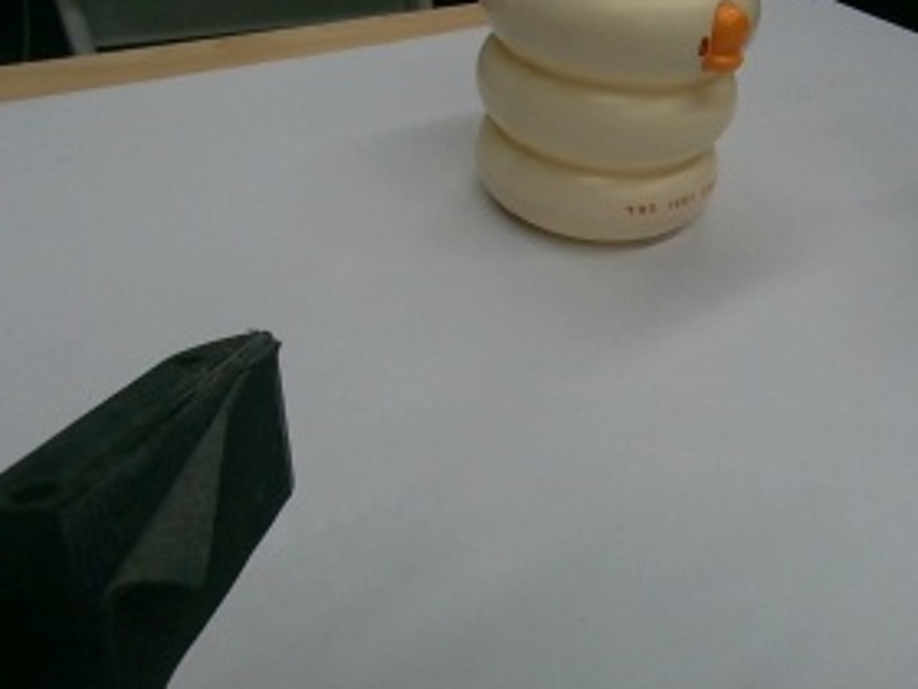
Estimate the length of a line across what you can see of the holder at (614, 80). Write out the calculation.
True size ~ 9.4 cm
Edge pixels: (480, 86), (736, 86)
Size in the image = 736 - 480 = 256 px
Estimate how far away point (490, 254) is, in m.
0.272
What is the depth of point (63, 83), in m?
0.383
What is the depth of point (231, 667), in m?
0.148
